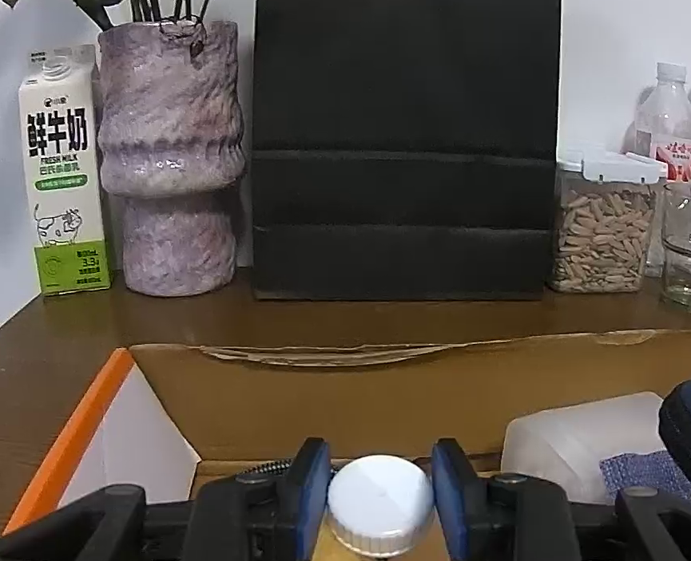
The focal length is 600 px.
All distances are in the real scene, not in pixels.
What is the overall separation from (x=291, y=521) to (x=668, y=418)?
137 millimetres

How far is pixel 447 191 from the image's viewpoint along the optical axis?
490mm

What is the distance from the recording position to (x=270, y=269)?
510 mm

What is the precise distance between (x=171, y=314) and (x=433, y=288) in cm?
22.6

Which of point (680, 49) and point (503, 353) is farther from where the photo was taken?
point (680, 49)

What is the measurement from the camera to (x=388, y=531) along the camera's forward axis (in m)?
0.115

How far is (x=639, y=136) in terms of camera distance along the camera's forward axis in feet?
1.831

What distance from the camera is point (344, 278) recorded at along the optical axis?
0.511 m

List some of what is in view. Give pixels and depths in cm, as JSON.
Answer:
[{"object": "translucent white container", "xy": [580, 434], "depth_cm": 24.0}, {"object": "open cardboard box", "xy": [436, 402], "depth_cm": 27.7}, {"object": "black paper bag", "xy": [408, 111], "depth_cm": 47.4}, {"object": "white-capped bottle", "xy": [382, 503], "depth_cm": 11.9}]

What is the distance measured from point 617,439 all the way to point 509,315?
10.05 inches

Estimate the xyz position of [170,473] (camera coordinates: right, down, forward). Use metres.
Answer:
(-0.079, 0.085, 0.249)

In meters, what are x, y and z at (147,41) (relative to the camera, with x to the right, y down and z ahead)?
(-0.162, -0.195, 0.439)

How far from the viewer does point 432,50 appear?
1.501ft

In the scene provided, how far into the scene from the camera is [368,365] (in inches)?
10.63

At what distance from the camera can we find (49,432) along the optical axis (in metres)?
0.318

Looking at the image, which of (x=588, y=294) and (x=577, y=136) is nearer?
(x=588, y=294)

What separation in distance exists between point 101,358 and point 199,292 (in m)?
0.135

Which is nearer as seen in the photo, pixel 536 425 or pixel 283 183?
pixel 536 425
